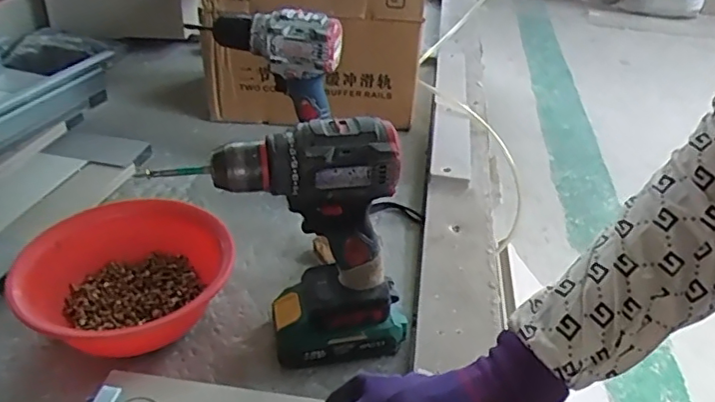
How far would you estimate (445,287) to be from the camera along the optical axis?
60.8cm

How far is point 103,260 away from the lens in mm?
592

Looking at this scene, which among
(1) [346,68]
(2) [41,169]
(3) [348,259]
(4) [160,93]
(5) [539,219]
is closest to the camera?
(3) [348,259]

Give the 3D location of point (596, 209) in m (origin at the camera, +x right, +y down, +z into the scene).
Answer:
(0.824, 0.029, 2.000)

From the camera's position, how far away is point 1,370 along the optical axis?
0.512 meters

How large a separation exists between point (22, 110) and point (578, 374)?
63.3 cm

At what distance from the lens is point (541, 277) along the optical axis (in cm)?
176.3

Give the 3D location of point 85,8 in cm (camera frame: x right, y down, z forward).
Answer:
(-41.7, -29.5, 88.9)

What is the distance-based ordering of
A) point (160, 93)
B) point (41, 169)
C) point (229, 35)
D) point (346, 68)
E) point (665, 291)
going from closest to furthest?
point (665, 291) → point (229, 35) → point (41, 169) → point (346, 68) → point (160, 93)

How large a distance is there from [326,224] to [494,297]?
0.744 feet

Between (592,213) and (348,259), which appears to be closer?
(348,259)

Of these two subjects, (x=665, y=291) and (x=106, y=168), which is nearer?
(x=665, y=291)

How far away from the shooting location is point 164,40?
3.065 feet

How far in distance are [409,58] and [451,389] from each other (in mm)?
546

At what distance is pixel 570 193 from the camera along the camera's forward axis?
1999 mm

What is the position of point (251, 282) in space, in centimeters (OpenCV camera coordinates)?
(-11.4, 8.7, 62.2)

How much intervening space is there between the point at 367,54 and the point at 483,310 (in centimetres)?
38.7

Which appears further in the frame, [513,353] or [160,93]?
[160,93]

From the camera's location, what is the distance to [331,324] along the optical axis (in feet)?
1.705

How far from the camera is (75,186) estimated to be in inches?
27.31

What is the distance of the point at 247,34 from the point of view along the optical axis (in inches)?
23.99

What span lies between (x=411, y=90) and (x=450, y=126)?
7.8 centimetres

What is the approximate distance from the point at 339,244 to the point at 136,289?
227 mm
